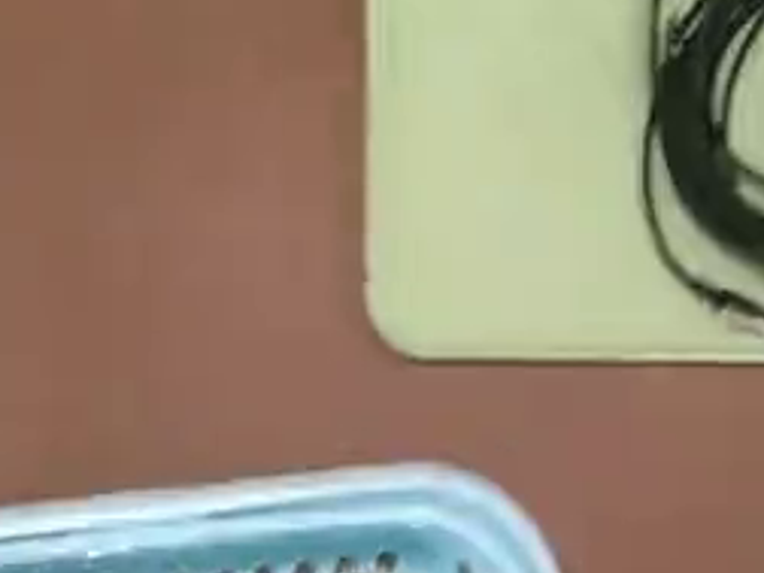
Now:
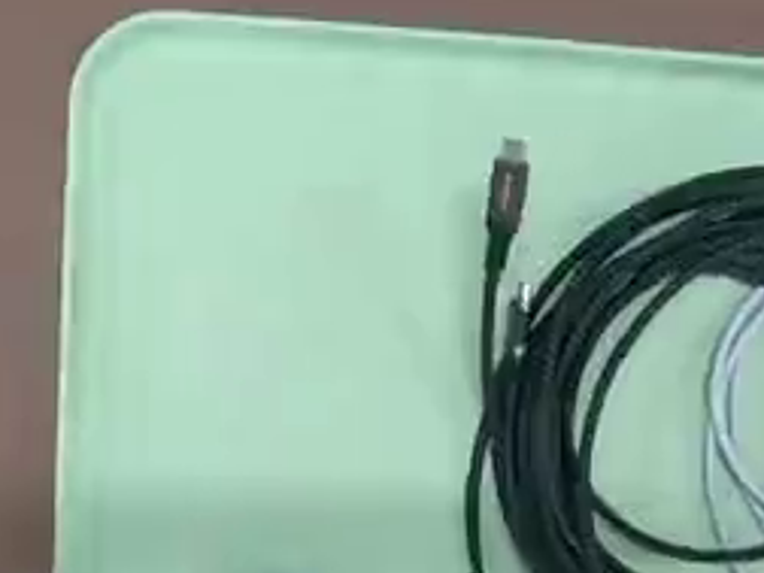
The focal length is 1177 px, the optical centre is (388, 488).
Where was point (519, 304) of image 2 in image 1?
[675, 22]
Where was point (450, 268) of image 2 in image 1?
[624, 7]
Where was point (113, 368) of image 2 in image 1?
[401, 82]
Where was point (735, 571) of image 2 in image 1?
out of view
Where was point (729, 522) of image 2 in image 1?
out of view
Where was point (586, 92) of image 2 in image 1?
out of view
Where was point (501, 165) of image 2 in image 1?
out of view
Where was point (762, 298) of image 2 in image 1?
out of view
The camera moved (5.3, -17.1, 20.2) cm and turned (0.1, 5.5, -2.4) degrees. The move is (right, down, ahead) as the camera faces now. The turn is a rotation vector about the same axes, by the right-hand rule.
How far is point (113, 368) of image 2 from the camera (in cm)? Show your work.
Match in image 1: (401, 82)
Lens distortion: small
With the camera's turn undone = (401, 82) rotated by (-0.1, -5.5, 2.4) degrees = (305, 82)
Disparity in y = 82 - 368 = -286 px
Pixels from centre = 82 - 488 = -406 px
Depth = (focal length × move down - pixels from centre × move ahead) / disparity = (1177 × (-17.1) - (-406) × 20.2) / (-286) = (-20126.7 - (-8201.2)) / (-286) = -11925.5 / (-286) = 41.7 cm
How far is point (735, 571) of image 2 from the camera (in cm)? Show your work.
Match in image 1: out of view, so can't triangulate
Estimated depth ≈ 43.6 cm
